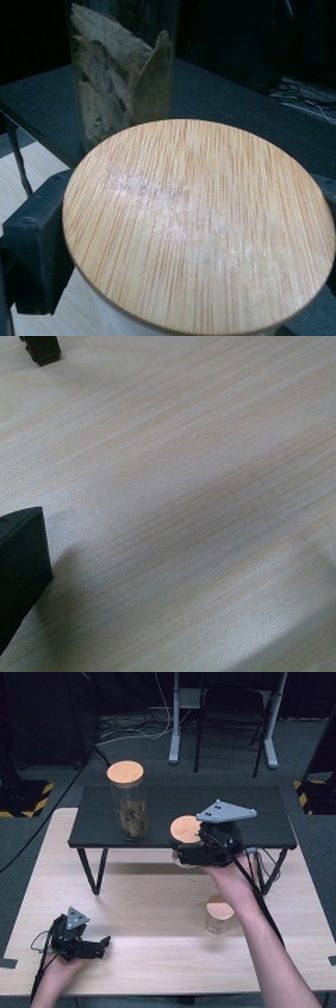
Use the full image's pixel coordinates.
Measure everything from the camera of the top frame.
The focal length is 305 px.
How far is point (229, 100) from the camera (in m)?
0.297
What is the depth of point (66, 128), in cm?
24.5
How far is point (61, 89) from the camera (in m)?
0.291
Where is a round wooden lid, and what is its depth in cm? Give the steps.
Location: (198, 233)
Endpoints: (63, 227), (333, 227)
Size in the image = 333 − 63 = 270 px
True size ≈ 6.4 cm
Depth = focal length × true size ÷ size in the image = 305 × 6.4 ÷ 270 = 7.2 cm
